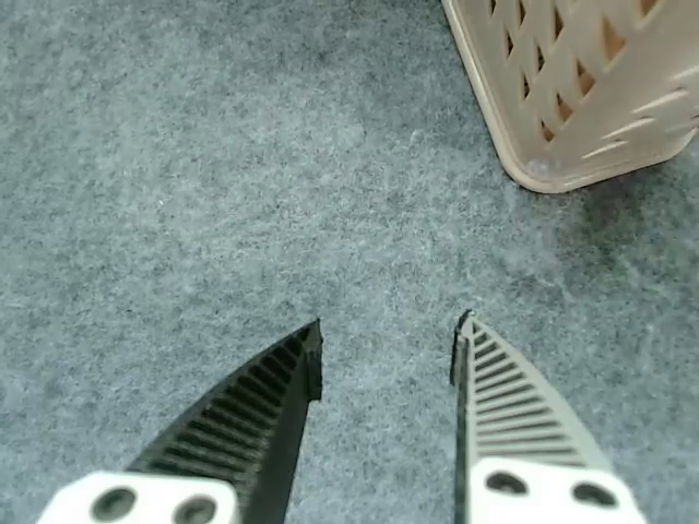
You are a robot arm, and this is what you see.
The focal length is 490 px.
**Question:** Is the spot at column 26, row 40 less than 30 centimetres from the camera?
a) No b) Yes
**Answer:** b

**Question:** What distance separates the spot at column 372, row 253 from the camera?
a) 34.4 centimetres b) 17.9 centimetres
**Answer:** b

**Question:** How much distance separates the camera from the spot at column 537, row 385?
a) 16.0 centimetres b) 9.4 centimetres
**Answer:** b

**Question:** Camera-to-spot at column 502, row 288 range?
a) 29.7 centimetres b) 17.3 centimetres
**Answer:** b

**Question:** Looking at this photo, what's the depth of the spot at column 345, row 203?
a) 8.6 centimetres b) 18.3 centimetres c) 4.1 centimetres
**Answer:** b

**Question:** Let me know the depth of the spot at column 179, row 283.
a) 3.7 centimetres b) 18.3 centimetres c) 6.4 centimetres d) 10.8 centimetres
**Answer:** b

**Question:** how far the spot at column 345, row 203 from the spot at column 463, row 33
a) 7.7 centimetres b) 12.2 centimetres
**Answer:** a

